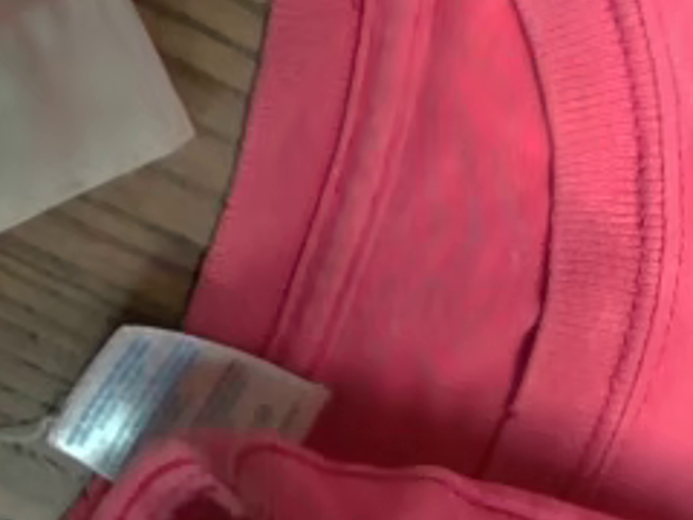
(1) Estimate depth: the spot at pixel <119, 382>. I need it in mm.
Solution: 150 mm
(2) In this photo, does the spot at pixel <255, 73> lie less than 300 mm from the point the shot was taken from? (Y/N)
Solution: Y
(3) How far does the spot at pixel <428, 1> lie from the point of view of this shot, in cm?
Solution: 15 cm
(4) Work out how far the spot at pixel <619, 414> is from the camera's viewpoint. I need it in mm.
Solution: 160 mm
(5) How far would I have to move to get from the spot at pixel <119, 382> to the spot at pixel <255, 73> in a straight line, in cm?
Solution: 5 cm
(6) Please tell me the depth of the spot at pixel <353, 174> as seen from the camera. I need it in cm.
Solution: 15 cm
